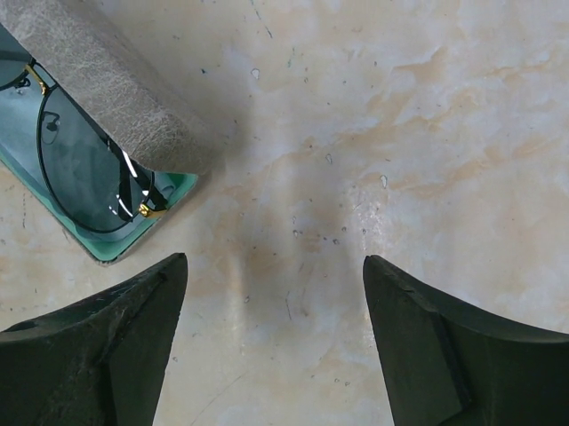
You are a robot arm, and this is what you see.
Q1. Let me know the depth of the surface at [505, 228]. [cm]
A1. About 17.8 cm

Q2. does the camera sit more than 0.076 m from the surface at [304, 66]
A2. Yes

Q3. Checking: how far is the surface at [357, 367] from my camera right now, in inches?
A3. About 7.2 in

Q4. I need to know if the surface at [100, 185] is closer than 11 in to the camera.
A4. Yes

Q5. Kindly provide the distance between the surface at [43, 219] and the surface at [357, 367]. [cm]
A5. About 18.2 cm

